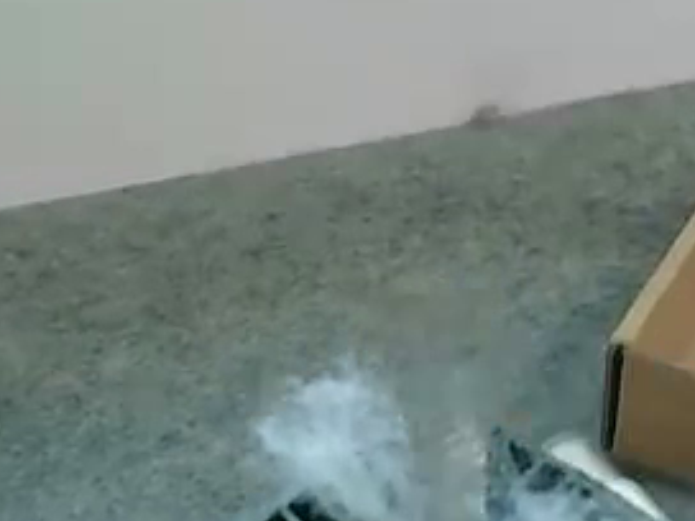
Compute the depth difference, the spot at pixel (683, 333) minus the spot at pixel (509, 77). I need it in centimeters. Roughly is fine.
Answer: -15 cm.
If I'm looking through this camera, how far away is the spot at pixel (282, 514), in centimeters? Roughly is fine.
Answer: 11 cm.
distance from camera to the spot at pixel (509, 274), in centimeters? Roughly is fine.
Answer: 41 cm.
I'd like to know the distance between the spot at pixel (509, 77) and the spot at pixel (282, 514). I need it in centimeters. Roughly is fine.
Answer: 40 cm.
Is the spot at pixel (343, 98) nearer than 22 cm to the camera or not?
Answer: No.
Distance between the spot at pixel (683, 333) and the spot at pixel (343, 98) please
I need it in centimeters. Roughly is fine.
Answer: 19 cm.
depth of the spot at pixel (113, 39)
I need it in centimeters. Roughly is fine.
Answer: 44 cm.
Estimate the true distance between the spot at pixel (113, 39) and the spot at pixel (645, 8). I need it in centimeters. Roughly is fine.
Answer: 22 cm.
